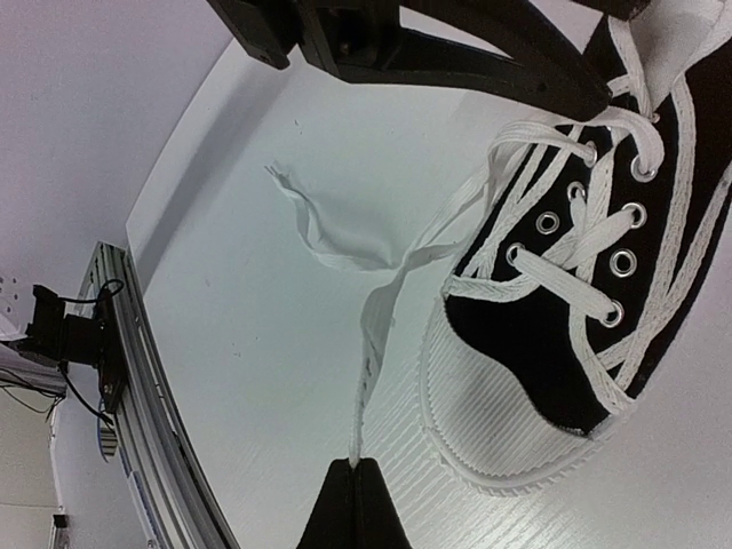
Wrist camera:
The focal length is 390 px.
How far away does the toe cap near column 503, row 423 sit from the point where this was shot (cm)? Digits only.
12.1
Depth reading at the shoe near column 550, row 332 (cm)? Digits only.
11.6
Camera-to-spot at pixel column 28, row 367 range (cm)? Digits only.
49.0
Where along the depth axis is the spot at pixel column 245, row 435, counting from the camera (cm)? Digits only.
25.9
Which one is more distant from the lens: the spot at pixel column 403, row 176 or the spot at pixel column 151, row 111?
spot at pixel column 151, row 111
Estimate the depth separation of the spot at pixel column 297, row 165 relative to the spot at pixel column 628, row 229. I need it in cm. Digits only.
20.1
